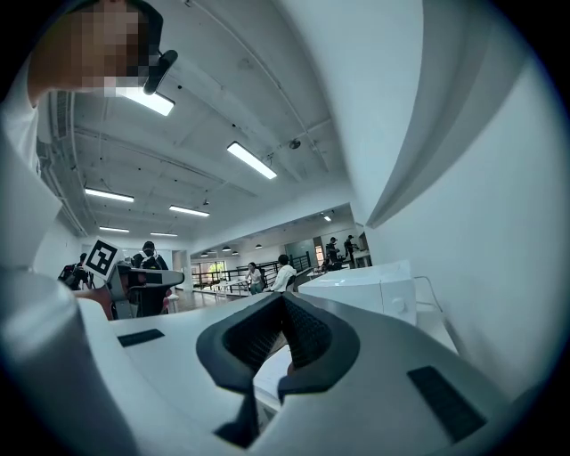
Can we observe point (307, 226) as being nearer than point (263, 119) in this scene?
No

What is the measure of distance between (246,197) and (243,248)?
2.436 meters

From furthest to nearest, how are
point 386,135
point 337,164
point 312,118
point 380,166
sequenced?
point 337,164 → point 312,118 → point 380,166 → point 386,135

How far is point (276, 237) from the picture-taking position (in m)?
5.744

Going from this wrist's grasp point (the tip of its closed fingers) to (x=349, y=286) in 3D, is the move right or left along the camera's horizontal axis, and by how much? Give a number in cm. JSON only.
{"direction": "right", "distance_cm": 24.9}

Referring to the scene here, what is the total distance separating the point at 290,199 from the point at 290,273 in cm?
210.7

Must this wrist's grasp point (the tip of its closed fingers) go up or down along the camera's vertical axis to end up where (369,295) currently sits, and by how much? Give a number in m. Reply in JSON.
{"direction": "down", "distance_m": 0.172}

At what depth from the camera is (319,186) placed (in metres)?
3.350

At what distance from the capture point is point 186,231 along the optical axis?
18.333 feet

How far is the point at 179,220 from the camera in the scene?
5257mm

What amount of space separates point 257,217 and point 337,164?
9.121 ft

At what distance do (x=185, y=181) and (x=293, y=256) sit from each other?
15.428 feet

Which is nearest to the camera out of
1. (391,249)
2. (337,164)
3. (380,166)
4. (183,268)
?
(380,166)

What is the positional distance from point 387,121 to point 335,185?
2938 millimetres

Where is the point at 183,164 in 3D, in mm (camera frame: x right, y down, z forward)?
(-2124, -1372, 2446)

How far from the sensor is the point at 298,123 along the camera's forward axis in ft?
6.413

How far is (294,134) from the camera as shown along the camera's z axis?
7.170 feet

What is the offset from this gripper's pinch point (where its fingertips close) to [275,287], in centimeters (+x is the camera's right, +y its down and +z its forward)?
(-8.0, 110.4, 232.0)

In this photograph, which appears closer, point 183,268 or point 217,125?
point 217,125

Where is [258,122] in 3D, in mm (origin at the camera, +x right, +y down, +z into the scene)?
(-353, -1714, 1882)

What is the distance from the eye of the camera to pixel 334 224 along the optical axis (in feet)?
16.287

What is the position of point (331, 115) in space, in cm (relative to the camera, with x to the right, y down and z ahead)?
(75.6, -163.2, 157.4)

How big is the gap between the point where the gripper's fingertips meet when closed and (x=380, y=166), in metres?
1.022

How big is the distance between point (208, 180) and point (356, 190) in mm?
3604

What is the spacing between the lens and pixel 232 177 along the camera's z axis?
3.146 metres

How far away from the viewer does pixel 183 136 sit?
1.801 m
